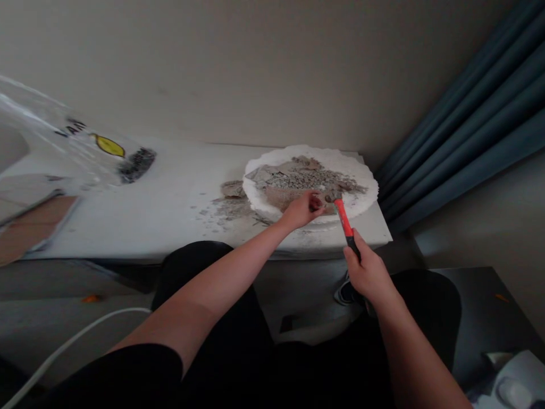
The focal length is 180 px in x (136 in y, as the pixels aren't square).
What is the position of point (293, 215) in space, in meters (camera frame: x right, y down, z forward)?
(0.046, 0.033, 0.406)

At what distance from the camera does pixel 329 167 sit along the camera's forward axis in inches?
23.75

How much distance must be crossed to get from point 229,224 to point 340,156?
0.495 metres

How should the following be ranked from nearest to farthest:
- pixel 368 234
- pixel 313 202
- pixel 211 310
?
pixel 211 310
pixel 313 202
pixel 368 234

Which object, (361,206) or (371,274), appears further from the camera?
(361,206)

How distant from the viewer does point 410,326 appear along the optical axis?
7.93 inches

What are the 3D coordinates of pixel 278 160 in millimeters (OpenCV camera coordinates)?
(24, -201, 639)

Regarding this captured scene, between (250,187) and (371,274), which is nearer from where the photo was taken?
(371,274)

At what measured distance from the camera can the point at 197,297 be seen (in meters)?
0.299

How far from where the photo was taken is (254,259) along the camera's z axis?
1.155 feet

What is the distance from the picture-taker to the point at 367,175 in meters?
0.573

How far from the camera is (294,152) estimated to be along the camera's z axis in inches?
26.04

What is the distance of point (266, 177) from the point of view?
1.883 feet

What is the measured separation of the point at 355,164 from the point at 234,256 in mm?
555

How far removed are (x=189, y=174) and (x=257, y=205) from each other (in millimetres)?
369

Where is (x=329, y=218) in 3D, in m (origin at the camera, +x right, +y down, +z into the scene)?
(0.154, 0.051, 0.472)

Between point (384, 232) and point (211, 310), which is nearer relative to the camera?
point (211, 310)

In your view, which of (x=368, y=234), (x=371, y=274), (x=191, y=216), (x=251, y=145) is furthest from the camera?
(x=251, y=145)

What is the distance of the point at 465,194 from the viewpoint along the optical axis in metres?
0.537

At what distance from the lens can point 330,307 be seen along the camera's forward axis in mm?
733

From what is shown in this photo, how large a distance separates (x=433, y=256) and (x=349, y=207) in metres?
0.720

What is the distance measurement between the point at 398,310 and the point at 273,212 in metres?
0.379

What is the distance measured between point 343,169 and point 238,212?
15.90 inches
